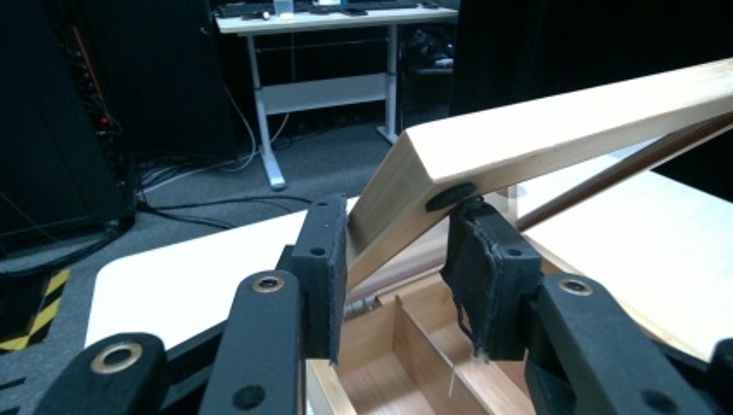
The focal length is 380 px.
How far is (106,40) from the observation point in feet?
5.232

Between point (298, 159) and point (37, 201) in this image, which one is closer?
point (37, 201)

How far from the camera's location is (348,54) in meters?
2.023

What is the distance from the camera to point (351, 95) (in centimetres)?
215.1

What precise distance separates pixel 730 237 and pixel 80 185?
1.747 m

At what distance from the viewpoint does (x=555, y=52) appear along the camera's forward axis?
1.482 meters

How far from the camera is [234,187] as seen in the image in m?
1.827

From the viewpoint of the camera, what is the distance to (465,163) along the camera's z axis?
0.251ft

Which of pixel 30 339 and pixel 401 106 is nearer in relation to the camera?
pixel 30 339

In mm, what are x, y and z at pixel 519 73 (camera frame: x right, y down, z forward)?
(647, -569, 1581)

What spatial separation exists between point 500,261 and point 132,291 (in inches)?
16.88

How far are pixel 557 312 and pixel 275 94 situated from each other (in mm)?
2055

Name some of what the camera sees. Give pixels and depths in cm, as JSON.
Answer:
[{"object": "lid", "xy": [535, 144], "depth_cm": 8.2}]

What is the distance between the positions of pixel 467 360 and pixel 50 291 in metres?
1.436

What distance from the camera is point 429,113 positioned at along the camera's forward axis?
260.2 centimetres

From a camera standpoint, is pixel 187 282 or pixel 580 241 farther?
pixel 580 241

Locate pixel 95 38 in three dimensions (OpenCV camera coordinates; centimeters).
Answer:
(-116.1, -72.5, 159.5)

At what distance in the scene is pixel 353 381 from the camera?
0.993ft
